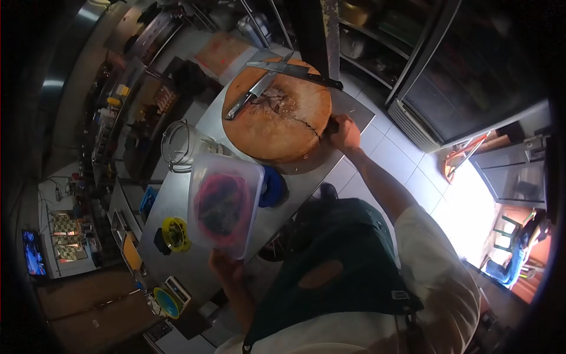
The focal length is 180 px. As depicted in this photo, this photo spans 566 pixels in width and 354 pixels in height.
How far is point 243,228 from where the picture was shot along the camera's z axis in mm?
394

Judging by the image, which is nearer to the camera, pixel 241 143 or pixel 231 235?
pixel 231 235

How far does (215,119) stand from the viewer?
730mm

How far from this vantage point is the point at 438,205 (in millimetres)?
1162

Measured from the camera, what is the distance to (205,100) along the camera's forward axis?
1.828m

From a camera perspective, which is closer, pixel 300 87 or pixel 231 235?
pixel 231 235

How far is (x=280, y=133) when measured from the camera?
56.2 centimetres

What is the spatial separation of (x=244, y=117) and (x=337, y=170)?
1.078m

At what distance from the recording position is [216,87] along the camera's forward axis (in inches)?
68.89

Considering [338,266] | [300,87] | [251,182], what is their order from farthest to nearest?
[300,87]
[251,182]
[338,266]

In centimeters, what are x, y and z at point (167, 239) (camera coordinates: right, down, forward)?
(-59.2, 31.6, 75.8)

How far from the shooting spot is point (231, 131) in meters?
0.604

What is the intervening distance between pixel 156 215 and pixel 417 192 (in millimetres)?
1937

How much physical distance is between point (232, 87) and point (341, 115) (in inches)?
16.57

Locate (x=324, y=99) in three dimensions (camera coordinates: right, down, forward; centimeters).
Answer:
(13.6, -25.0, 52.4)

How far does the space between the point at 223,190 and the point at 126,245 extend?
136.1cm

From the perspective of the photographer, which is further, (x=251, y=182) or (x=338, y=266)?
(x=251, y=182)

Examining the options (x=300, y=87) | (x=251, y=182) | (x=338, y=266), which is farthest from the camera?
(x=300, y=87)

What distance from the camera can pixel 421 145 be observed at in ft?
3.758

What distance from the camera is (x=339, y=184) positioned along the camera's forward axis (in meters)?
1.428

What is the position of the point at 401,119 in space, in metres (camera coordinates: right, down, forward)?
(0.934, -0.461, 1.140)

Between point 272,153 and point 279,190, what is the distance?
0.421 ft

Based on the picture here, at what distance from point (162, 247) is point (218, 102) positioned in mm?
810
